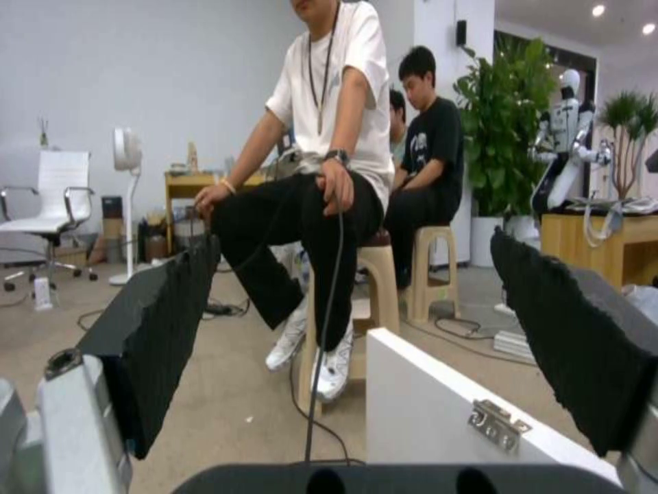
From the lens, pixel (x=382, y=267) is about 3.7 feet away.
The z-distance from the camera to pixel (x=273, y=70) is 15.0 feet.
The camera is separated from pixel (x=587, y=210) by 5.4 feet.
Between pixel (x=539, y=32) and pixel (x=195, y=405), the one that lies farther from the camera is pixel (x=539, y=32).
The depth of pixel (x=470, y=298) is 7.7 feet.
From pixel (x=273, y=70) to pixel (x=195, y=405) it is 13.4 feet.
The depth of pixel (x=231, y=143) is 14.5 feet.
